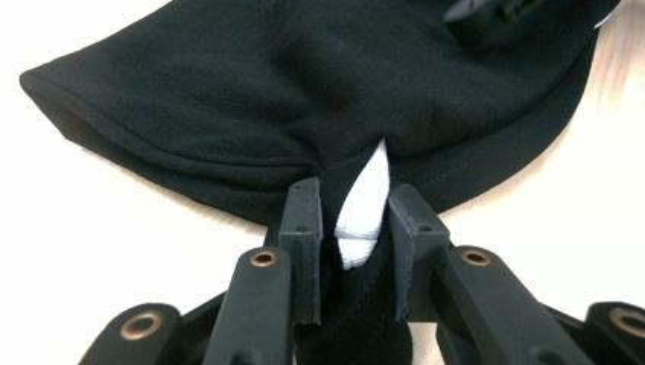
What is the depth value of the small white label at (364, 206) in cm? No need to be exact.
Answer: 10 cm
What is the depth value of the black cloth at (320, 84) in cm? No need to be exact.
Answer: 15 cm
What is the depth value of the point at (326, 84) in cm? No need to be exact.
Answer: 15 cm
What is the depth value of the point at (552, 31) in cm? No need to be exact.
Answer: 18 cm
